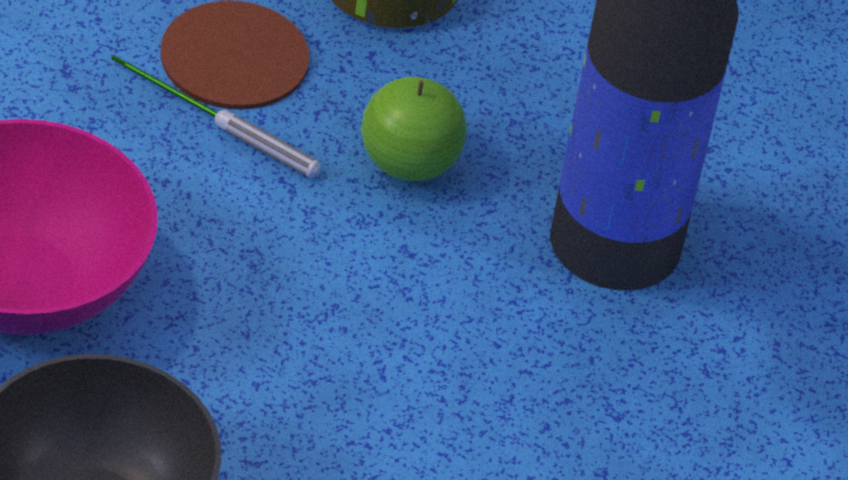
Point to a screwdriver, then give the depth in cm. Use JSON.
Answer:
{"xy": [243, 130], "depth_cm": 201.9}

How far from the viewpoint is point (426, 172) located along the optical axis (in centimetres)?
199.6

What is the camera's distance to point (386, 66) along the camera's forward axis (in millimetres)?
2083

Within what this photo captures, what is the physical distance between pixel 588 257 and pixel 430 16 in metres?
0.214

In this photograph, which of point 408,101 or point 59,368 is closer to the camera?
point 59,368

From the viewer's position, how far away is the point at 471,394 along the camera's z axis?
1.916m

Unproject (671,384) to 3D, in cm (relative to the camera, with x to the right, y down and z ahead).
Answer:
(13.6, 8.0, 193.7)

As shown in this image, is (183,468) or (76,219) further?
(76,219)

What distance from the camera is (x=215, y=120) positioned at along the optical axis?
6.653ft

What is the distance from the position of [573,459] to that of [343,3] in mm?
355

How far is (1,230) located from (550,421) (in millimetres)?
323

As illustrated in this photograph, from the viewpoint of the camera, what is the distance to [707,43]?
1.849 m

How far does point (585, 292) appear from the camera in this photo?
197.7cm

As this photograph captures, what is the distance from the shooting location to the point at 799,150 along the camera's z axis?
81.61 inches

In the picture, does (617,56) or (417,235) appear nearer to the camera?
(617,56)

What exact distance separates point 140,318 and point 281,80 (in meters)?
0.203

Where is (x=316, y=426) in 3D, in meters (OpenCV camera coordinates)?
(-0.058, 0.100, 1.889)

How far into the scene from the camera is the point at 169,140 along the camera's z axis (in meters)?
2.022
